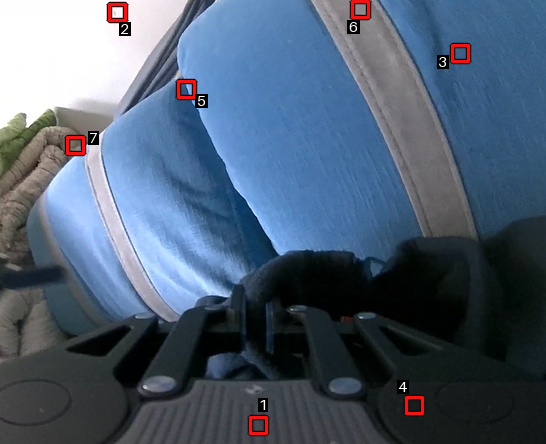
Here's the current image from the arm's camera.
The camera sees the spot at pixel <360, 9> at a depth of 19 cm.
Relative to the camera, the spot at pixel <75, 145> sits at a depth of 80 cm.
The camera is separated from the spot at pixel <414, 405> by 5 cm.
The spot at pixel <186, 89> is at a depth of 34 cm.
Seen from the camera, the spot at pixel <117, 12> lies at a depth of 51 cm.
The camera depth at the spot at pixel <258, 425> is 5 cm.
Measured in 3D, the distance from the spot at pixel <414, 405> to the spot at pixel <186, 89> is 37 cm.
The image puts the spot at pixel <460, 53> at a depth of 17 cm.
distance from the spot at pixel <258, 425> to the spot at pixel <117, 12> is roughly 76 cm
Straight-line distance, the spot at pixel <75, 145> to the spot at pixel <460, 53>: 97 cm.
